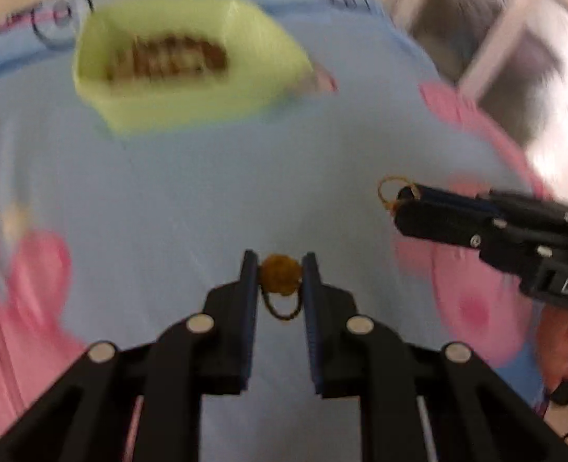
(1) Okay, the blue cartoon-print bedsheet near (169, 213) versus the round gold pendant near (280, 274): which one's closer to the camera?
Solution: The round gold pendant is nearer the lens.
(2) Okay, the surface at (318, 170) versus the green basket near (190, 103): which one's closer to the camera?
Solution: The green basket near (190, 103) is nearer the lens.
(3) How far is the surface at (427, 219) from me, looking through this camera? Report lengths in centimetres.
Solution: About 13.6 centimetres from the camera.
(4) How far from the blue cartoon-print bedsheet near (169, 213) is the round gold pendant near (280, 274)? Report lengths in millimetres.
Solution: Approximately 100 millimetres.
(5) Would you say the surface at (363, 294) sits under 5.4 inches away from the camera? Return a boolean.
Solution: false
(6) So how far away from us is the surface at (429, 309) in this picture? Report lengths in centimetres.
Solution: Around 19.8 centimetres.
